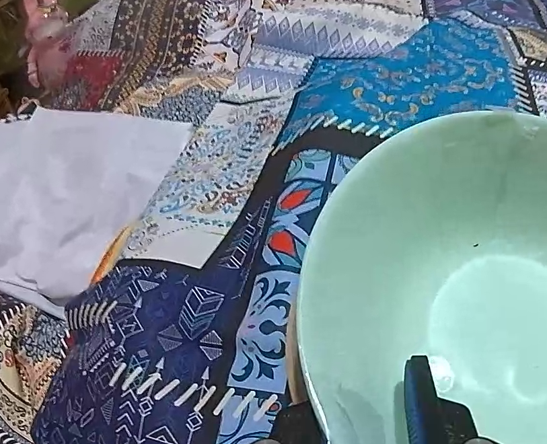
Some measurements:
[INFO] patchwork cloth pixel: (408, 80)
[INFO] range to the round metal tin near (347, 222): not in frame
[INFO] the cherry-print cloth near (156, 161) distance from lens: no cherry-print cloth in view
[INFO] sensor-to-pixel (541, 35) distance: 15.7 inches
